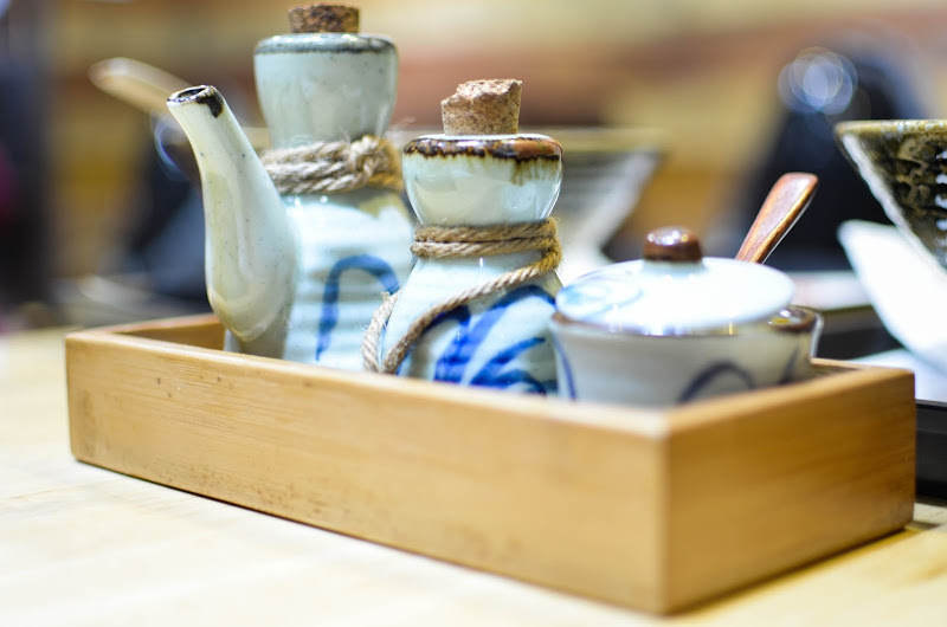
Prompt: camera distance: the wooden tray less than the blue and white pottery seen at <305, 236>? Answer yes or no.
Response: Yes.

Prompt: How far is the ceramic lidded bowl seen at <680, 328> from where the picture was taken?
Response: 18.7 in.

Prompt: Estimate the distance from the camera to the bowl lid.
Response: 19.3 in.

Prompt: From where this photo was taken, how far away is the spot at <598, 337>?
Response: 19.0 in.

